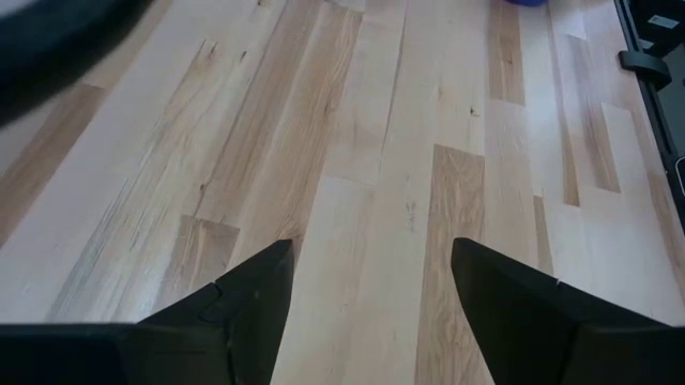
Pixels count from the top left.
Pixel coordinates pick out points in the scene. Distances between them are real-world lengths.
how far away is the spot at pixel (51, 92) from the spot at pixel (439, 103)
31.7 centimetres
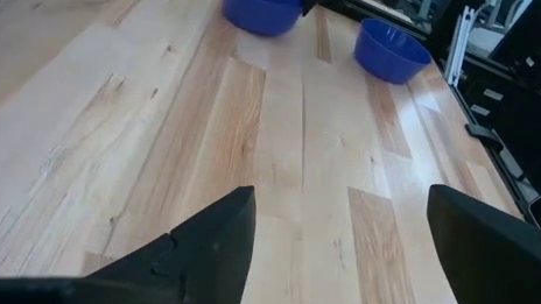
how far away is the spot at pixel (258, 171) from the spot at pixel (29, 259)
15.7 centimetres
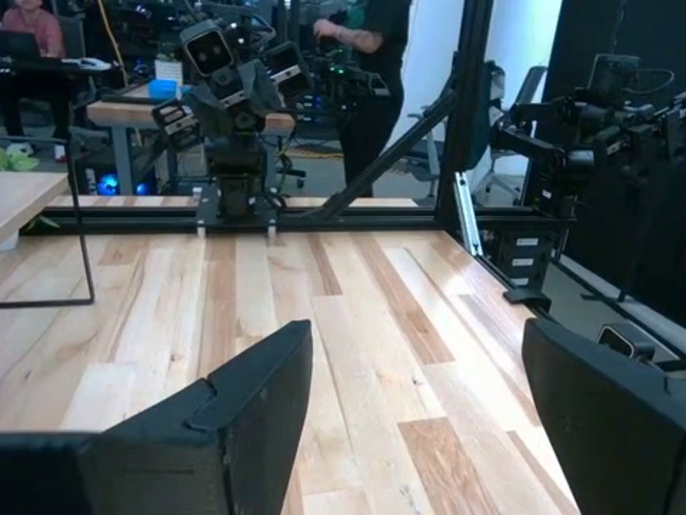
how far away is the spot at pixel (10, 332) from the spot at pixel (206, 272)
21.5 centimetres
